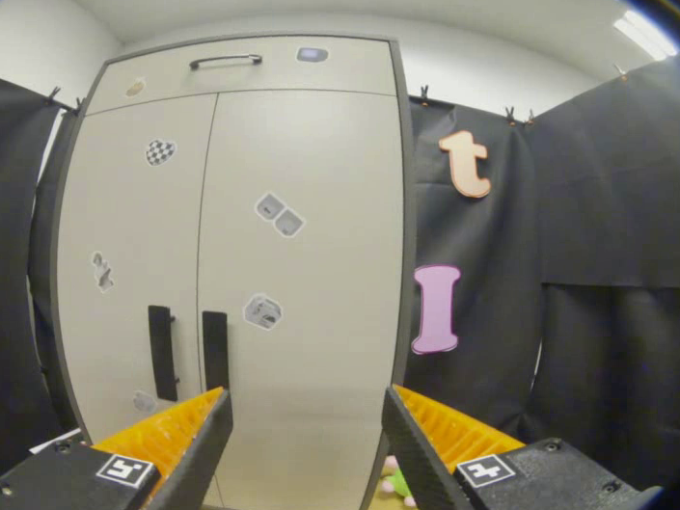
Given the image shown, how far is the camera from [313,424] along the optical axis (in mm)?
358

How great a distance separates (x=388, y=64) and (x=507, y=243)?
0.825 meters

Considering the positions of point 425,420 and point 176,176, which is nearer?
point 425,420

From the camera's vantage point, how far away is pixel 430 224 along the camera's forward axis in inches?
37.10

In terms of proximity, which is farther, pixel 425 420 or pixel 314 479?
pixel 314 479

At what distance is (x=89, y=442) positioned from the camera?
314 millimetres

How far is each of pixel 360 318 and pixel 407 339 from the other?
0.070 metres

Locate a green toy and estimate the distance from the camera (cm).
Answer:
(397, 485), 51.9 cm

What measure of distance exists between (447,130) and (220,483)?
130.0cm

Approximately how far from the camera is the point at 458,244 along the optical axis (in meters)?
0.947

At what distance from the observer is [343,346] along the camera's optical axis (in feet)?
1.195

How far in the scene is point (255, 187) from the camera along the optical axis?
1.191 ft

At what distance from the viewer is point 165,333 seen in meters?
0.316

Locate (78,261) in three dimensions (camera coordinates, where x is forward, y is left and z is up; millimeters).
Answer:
(327, 372, -3)

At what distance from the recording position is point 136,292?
0.342m

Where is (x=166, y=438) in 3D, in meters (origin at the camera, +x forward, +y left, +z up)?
(0.084, 0.065, -0.079)

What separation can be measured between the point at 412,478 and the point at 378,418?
0.321 metres

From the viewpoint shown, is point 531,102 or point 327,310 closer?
point 327,310
